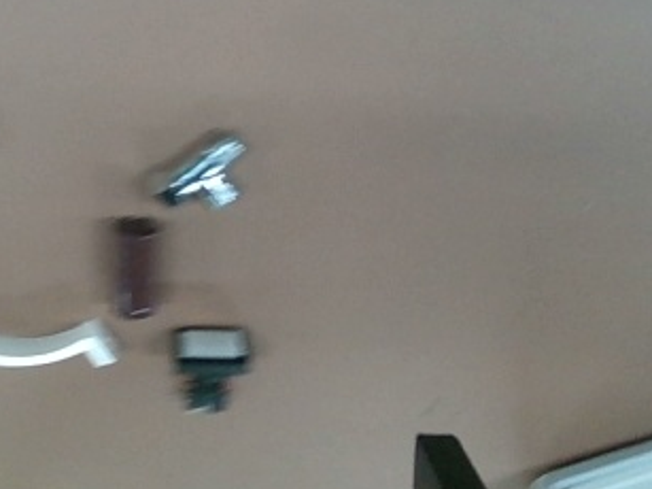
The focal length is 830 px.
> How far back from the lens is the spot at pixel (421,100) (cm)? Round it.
53 cm
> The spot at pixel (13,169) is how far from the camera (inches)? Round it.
19 in
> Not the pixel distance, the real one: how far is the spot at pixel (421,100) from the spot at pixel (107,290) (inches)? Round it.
9 in
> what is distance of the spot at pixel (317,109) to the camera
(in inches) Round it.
20 in
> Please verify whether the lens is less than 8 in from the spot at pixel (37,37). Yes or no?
no
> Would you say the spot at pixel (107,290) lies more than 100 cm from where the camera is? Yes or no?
no
